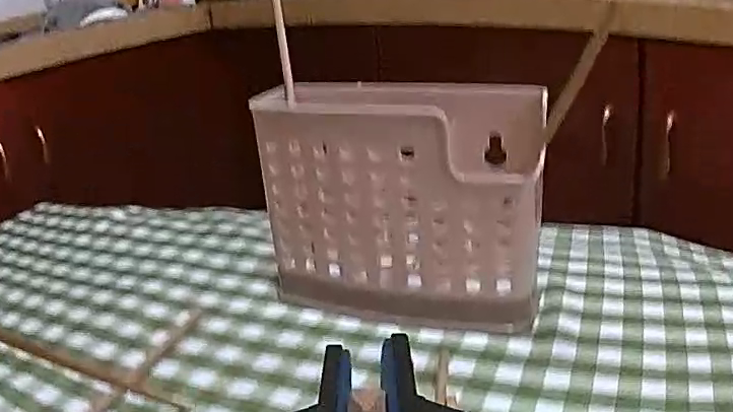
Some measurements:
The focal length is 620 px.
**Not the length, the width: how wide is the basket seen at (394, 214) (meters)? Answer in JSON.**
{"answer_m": 0.181}

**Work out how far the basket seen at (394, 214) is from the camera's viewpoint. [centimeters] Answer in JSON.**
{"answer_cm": 38.0}

